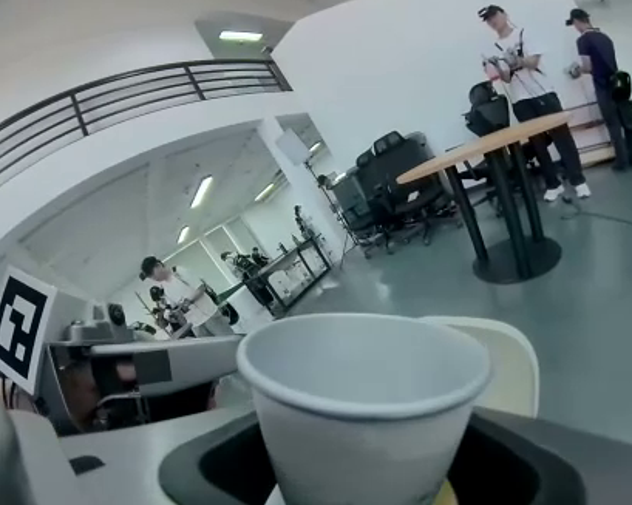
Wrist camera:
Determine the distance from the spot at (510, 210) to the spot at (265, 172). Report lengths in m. 5.82
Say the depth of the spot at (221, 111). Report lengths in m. 2.84
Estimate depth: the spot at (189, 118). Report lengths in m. 2.56
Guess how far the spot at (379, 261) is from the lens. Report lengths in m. 2.41
